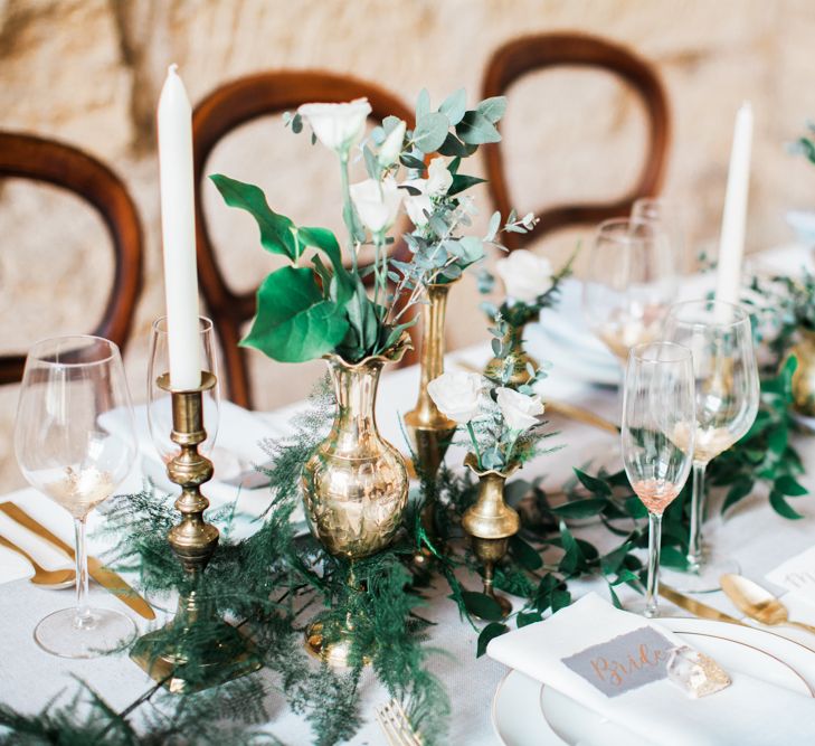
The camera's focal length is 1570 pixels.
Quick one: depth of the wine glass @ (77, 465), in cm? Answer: The wine glass @ (77, 465) sits about 107.6 cm away.
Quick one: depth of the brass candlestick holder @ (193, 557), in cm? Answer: The brass candlestick holder @ (193, 557) sits about 104.4 cm away.
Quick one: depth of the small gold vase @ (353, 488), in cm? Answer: The small gold vase @ (353, 488) sits about 106.6 cm away.
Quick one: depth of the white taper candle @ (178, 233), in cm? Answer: The white taper candle @ (178, 233) sits about 98.5 cm away.
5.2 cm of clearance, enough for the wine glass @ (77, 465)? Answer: no
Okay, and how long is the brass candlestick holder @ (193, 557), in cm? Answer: Estimated 21.0 cm.
